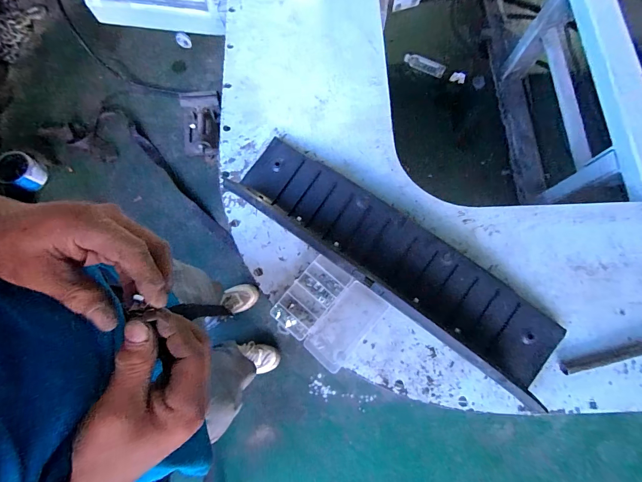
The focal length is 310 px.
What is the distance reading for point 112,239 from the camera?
0.211 meters

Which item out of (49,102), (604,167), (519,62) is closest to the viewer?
(604,167)

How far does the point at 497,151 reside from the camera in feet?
4.906

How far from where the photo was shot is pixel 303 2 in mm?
1018

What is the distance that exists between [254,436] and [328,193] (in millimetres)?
990

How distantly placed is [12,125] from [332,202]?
69.95 inches

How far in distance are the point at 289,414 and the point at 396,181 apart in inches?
38.08

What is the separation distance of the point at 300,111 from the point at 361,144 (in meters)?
0.210

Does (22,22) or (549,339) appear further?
(22,22)

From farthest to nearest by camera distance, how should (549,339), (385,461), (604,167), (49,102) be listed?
(49,102)
(385,461)
(604,167)
(549,339)

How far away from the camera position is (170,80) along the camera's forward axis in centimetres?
164.5

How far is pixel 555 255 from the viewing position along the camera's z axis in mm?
810

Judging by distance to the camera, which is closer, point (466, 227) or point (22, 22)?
point (466, 227)

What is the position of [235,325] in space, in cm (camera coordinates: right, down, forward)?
(-33.8, 33.6, 122.4)

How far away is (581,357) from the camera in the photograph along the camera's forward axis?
2.445 feet

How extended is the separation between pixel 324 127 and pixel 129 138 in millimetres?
1113

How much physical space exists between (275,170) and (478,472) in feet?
4.479

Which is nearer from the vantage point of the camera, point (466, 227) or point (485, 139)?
point (466, 227)

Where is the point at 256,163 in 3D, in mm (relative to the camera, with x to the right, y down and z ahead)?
(-180, -214, 859)

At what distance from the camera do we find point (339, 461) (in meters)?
1.181

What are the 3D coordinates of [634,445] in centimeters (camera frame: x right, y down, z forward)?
(120.0, 78.0, 118.1)

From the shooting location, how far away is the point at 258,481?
3.744ft

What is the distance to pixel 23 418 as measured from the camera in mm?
230
